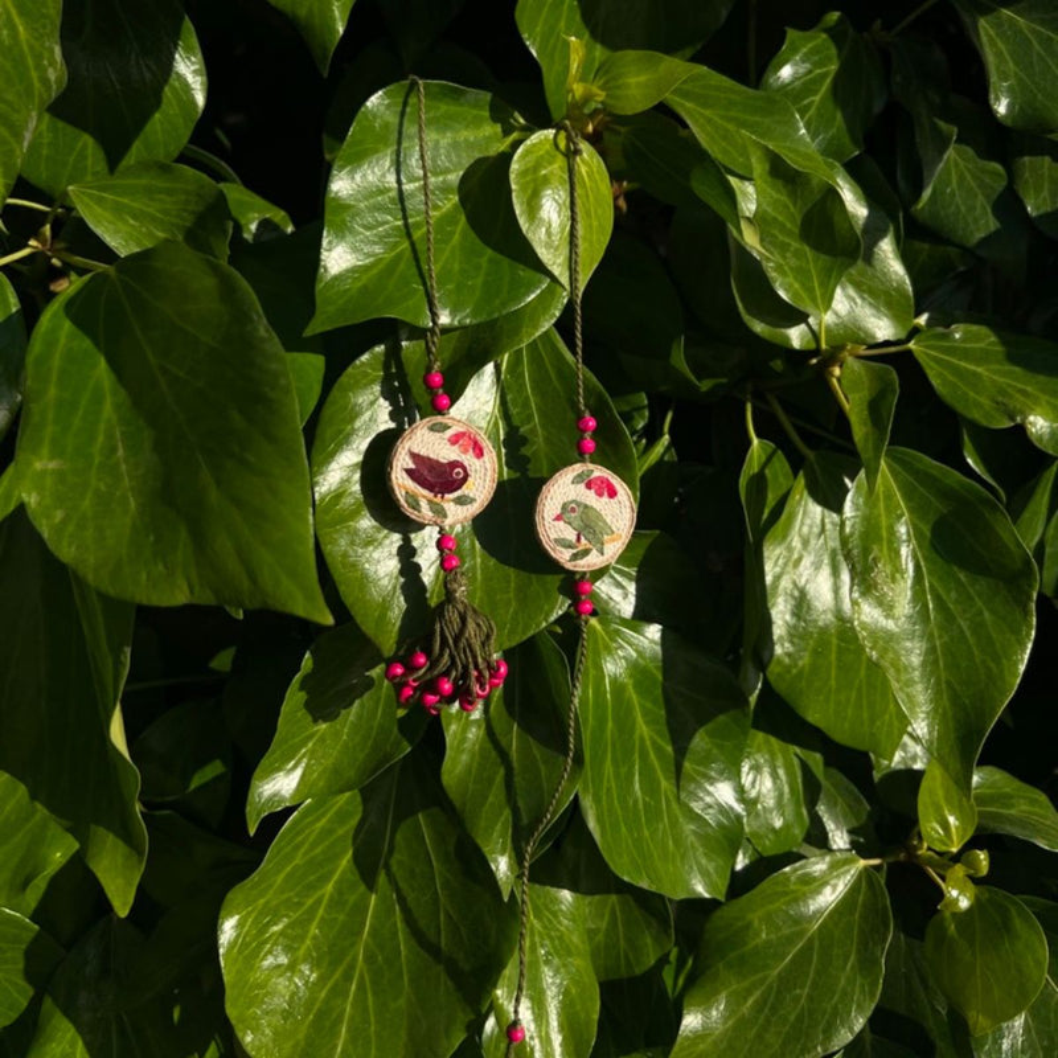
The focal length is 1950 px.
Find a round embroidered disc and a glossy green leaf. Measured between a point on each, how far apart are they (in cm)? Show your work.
Round embroidered disc: at (442, 471), depth ≈ 64.5 cm
Glossy green leaf: at (169, 441), depth ≈ 57.9 cm
Offset in the image plane ≈ 7.8 cm
Depth offset = 64.5 − 57.9 = 6.6 cm
Straight-line distance = √(offset in the image plane² + depth offset²) = √(7.8² + 6.6²) = 10.2 cm
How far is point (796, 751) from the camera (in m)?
0.807
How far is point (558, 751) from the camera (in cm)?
70.6
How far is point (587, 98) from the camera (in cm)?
67.2
